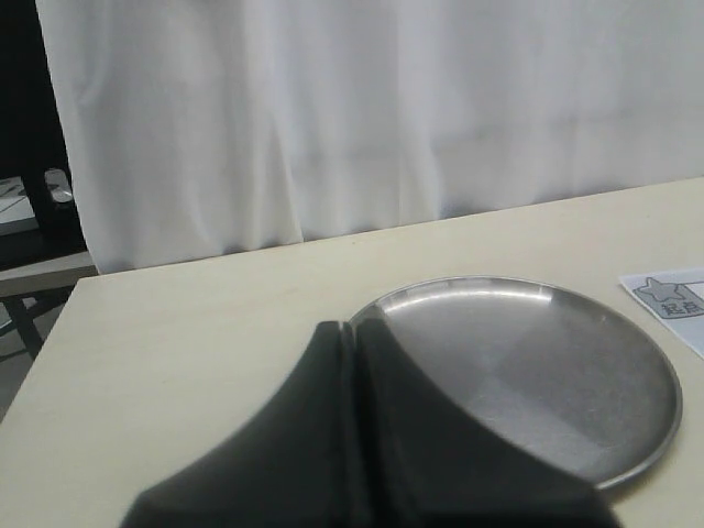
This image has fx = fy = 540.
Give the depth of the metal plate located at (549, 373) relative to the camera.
41.5 centimetres

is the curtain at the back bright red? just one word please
white

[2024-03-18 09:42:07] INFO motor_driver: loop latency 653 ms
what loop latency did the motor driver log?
the motor driver logged a loop latency of 653 ms.

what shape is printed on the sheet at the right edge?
a star

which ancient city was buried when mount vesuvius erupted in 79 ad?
pompeii was buried by that eruption, along with nearby herculaneum.

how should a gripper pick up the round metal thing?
grip it by the rim

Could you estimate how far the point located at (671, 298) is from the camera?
51.2 centimetres

